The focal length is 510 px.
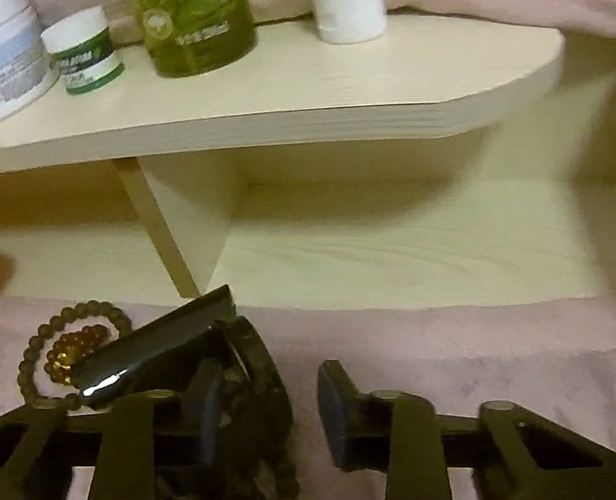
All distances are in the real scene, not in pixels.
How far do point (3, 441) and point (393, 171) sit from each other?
248mm

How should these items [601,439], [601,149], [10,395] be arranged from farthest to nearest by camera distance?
[601,149], [10,395], [601,439]

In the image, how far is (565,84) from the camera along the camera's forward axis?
22.7cm

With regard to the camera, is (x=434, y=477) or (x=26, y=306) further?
(x=26, y=306)

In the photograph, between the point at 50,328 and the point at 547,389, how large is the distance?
0.234 metres

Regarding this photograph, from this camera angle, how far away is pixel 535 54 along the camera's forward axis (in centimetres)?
16.3

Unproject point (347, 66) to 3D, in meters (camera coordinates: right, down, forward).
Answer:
(0.015, -0.066, 0.178)

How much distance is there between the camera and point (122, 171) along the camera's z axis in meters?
0.202

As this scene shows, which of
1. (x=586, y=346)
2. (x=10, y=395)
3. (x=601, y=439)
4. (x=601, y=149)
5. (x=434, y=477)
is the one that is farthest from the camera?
(x=601, y=149)

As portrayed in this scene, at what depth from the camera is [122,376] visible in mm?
195

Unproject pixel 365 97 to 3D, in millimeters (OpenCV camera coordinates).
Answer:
(18, -48, 158)

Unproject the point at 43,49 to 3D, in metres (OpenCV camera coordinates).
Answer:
(-0.136, -0.105, 0.230)

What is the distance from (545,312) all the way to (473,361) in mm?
39

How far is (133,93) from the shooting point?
0.661 ft

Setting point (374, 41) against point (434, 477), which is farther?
point (374, 41)

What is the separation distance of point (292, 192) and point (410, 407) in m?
0.219

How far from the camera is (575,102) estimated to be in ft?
0.762

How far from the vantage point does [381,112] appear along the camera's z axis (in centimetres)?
15.5

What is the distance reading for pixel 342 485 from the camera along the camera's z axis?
165mm

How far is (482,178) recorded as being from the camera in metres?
0.276

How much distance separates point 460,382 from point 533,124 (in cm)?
14.3

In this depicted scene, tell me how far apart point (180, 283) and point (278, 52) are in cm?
12.0

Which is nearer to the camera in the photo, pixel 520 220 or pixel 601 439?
pixel 601 439
